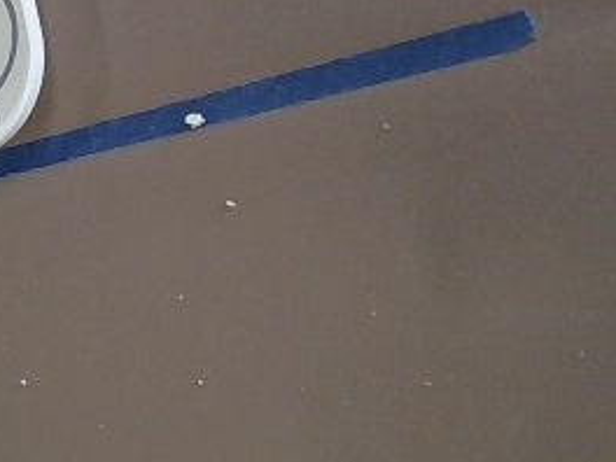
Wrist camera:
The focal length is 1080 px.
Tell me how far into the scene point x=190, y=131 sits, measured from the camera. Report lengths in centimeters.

33.2 centimeters

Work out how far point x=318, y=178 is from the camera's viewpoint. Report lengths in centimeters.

32.0 centimeters

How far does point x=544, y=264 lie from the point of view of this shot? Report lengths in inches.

11.9 inches

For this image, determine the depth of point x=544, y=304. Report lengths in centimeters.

30.3 centimeters

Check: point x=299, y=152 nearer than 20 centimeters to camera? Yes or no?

no

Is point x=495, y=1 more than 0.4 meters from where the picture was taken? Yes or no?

no

